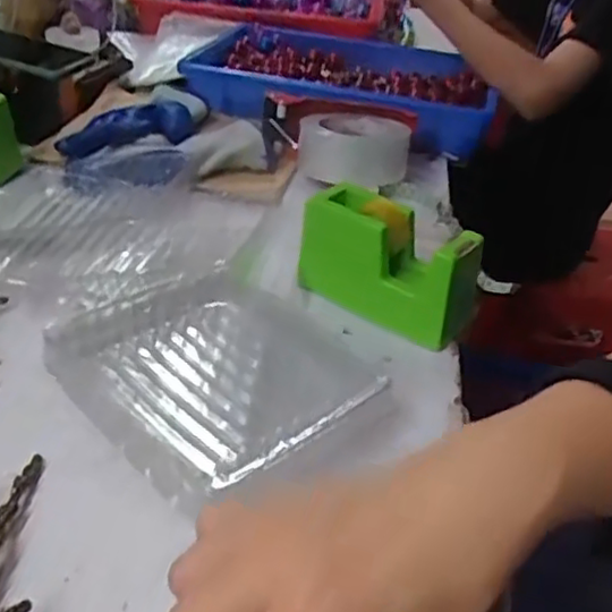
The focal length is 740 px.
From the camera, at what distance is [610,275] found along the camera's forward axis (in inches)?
48.57

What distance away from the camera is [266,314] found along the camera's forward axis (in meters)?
0.523

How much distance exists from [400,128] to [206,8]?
16.62 inches

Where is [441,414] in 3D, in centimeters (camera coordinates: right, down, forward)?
(8.5, 6.8, 46.9)

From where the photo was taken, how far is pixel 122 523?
0.390 m

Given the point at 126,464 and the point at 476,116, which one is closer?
the point at 126,464

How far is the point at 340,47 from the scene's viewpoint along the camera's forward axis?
3.236 ft

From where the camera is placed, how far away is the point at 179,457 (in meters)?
0.418

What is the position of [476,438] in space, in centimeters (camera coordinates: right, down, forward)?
(7.0, 5.4, 30.5)

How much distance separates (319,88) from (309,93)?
0.011 meters

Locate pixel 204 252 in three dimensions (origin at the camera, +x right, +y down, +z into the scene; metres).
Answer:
(-0.084, -0.045, 0.616)

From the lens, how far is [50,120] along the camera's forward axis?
78.4 centimetres

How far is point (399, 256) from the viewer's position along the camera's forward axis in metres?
0.554

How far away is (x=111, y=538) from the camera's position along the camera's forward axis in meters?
0.382

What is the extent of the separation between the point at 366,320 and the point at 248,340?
103mm

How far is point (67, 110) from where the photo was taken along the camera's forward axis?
2.716 ft

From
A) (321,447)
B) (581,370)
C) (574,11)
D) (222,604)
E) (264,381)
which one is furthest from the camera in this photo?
(574,11)

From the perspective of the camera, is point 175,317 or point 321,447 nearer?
point 321,447

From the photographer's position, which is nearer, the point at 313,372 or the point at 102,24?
the point at 313,372

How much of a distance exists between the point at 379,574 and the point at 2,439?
268mm

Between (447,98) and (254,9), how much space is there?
30.5 centimetres

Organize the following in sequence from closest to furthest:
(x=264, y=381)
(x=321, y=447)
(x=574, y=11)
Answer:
(x=321, y=447) < (x=264, y=381) < (x=574, y=11)

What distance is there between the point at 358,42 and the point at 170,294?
60.0cm
